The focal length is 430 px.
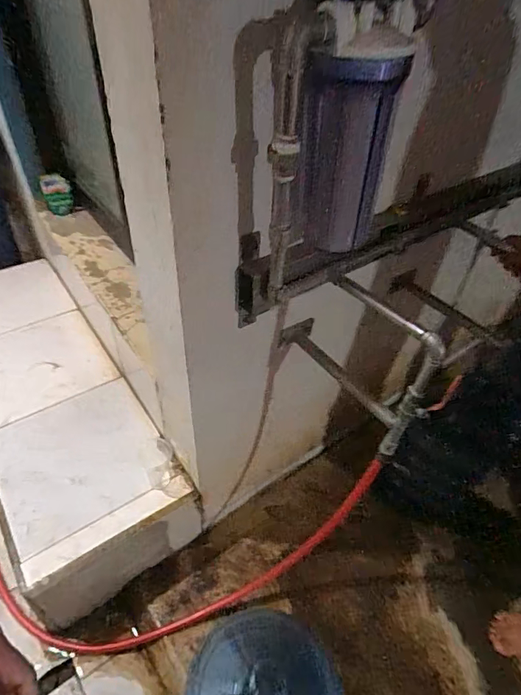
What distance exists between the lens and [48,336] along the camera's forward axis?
1.381m

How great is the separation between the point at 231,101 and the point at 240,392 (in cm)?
63.3

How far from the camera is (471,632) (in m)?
1.042

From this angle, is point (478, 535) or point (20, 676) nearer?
point (20, 676)

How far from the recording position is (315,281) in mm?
741

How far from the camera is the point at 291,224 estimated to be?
63.8 cm

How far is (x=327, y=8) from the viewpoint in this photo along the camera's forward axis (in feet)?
1.367

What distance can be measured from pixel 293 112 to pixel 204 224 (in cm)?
28.8

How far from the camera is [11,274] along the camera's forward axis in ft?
5.407

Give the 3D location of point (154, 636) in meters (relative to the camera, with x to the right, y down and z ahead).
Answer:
(-0.248, 0.679, 1.004)

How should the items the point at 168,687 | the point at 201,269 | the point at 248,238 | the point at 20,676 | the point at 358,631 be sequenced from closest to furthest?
the point at 20,676 < the point at 248,238 < the point at 201,269 < the point at 168,687 < the point at 358,631

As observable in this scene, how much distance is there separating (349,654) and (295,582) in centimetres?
19.7

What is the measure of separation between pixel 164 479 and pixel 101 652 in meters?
0.414

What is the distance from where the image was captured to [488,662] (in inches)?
39.43

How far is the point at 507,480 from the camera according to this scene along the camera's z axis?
1114 millimetres

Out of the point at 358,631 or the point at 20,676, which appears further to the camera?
the point at 358,631

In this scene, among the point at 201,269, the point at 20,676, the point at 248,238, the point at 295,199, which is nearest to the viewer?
the point at 20,676

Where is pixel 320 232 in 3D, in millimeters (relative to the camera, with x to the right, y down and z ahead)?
(92, -176, 658)

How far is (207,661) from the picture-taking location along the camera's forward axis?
981mm

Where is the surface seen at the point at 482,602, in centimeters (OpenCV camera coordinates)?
(56.0, 64.4, 107.3)

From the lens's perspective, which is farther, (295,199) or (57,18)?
(57,18)

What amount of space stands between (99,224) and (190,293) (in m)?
0.698

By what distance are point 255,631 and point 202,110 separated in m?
1.076
